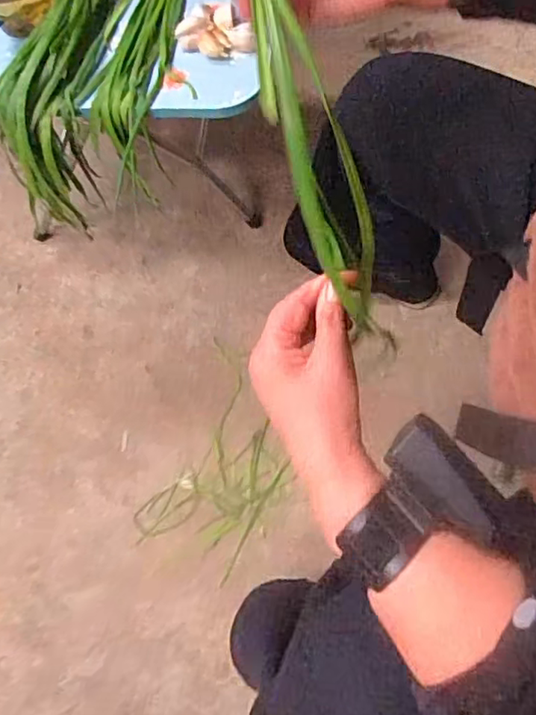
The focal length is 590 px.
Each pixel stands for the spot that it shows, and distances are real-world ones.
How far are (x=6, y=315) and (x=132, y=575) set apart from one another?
0.46 metres

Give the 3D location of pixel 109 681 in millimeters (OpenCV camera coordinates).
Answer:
(-191, 377, 856)

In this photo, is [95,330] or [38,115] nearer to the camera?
[38,115]

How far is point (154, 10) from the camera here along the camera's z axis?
54.0cm

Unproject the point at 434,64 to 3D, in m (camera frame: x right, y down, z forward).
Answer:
(0.161, -0.283, 0.516)

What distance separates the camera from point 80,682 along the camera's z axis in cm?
85.6

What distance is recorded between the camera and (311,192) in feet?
1.22

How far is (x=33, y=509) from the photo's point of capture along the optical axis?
0.93 metres

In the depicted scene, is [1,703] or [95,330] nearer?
[1,703]

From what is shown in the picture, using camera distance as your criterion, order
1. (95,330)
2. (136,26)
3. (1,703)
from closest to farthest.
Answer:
(136,26)
(1,703)
(95,330)

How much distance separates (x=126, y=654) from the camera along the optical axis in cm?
86.1

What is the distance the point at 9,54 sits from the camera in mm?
555

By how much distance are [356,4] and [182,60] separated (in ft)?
0.75

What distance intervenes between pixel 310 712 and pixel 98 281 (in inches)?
30.14

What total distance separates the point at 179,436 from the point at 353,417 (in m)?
0.61

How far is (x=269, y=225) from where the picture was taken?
1.04 m

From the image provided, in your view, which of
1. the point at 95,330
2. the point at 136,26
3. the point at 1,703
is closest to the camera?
the point at 136,26

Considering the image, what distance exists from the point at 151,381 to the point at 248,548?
28.8 centimetres

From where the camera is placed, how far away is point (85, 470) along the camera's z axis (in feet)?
3.06

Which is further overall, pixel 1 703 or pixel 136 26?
pixel 1 703

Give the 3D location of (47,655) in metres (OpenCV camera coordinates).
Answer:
(-0.273, 0.351, 0.867)

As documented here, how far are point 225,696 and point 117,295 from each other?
22.70 inches

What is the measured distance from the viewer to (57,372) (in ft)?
3.23
